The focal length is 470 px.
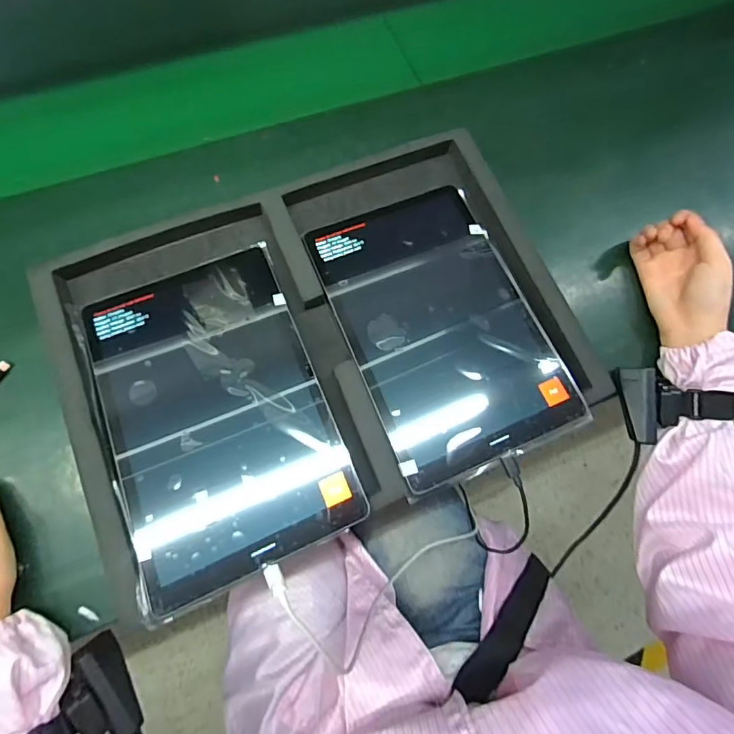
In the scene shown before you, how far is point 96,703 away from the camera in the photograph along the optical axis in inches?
14.72

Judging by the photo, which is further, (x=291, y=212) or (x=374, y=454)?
(x=291, y=212)

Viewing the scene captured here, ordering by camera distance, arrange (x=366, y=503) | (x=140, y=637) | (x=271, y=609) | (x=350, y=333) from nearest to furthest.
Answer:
(x=366, y=503) < (x=350, y=333) < (x=271, y=609) < (x=140, y=637)

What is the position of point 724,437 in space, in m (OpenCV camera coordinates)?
(0.312, 0.057, 0.426)

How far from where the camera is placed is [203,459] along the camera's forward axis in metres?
0.386

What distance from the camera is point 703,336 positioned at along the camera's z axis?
0.433 m

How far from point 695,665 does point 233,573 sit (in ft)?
1.106

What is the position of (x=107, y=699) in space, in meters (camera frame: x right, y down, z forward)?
(-0.189, 0.237, 0.381)

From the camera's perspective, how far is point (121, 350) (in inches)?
15.93

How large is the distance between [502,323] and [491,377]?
0.169ft

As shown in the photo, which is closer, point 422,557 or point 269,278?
point 269,278

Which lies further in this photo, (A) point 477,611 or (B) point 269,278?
(A) point 477,611

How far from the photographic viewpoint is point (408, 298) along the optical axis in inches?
16.97

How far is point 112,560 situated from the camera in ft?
1.198

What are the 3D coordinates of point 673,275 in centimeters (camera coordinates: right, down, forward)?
(30.3, -9.4, 46.1)

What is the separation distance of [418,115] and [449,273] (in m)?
0.224

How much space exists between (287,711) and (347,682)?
9.6 centimetres

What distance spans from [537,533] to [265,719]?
2.756 feet

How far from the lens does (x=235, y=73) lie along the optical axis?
54.3 centimetres

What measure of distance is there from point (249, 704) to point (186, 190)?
52.7 centimetres

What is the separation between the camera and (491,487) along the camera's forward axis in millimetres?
1163

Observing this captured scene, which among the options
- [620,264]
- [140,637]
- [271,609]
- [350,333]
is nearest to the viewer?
[350,333]

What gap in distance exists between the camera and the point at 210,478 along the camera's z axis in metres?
0.383
